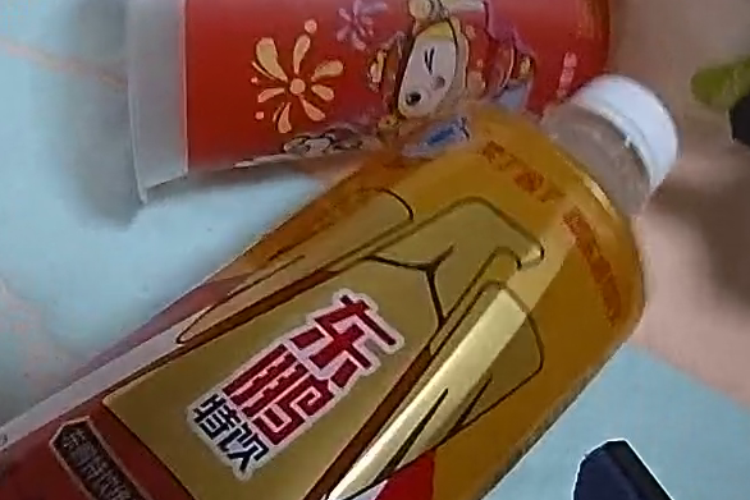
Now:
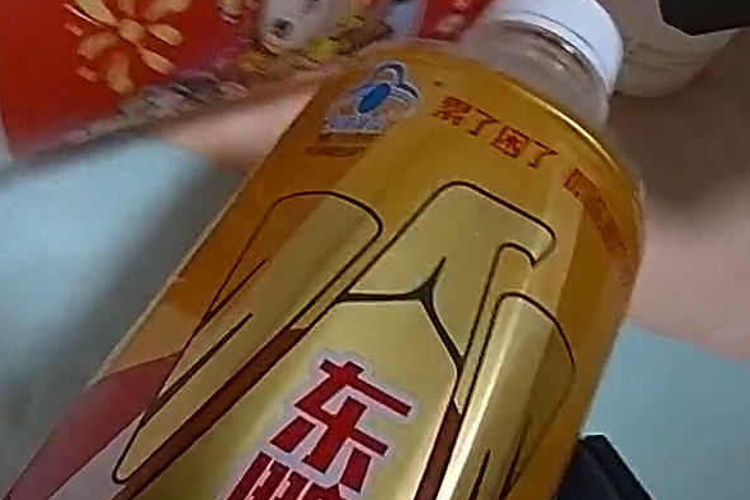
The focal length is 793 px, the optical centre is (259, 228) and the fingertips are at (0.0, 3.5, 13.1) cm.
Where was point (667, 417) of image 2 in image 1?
[698, 452]
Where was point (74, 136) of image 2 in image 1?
[243, 163]
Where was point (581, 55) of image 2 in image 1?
[633, 142]
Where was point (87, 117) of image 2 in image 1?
[256, 150]
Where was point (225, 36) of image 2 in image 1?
[370, 100]
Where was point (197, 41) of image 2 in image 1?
[347, 101]
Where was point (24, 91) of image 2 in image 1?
[209, 123]
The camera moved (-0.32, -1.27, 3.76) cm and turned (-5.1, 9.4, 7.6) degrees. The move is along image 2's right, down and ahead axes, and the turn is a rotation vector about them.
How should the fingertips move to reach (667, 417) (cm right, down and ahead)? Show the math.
Match in image 1: (698, 452)
Lens distortion: too large to triangulate
Depth by eye ≈ 15.0 cm
Right of the camera ≈ 8.7 cm
Down from the camera ≈ 4.0 cm
Offset = (right, down, depth) − fingertips = (8.7, 4.0, 15.0) − (0.0, 3.5, 13.1) = (8.7, 0.5, 1.9) cm
Between the fingers? no
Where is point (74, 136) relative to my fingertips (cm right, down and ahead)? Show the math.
Match in image 1: (243, 163)
Lens distortion: small
Corrected for the turn = (243, 163) rotated by (5.1, -9.4, -7.6) degrees = (97, 101)
Shift in y = 101 − 136 = -35 px
Pixels from centre = 101 − 228 = -127 px
Depth = (focal length × move down − pixels from centre × move ahead) / shift = (793 × (-1.27) − (-127) × 3.76) / (-35) = (-1007.11 − (-477.52)) / (-35) = -529.59 / (-35) = 15.1 cm
Right of the camera = (x − centre x) × depth / focal length = (74 − 259) × 15.1 / 793 = -3.5 cm
Down from the camera = (y − centre y) × depth / focal length = (136 − 228) × 15.1 / 793 = -1.8 cm
Offset = (right, down, depth) − fingertips = (-3.5, -1.8, 15.1) − (0.0, 3.5, 13.1) = (-3.5, -5.3, 2.0) cm
Between the fingers? no
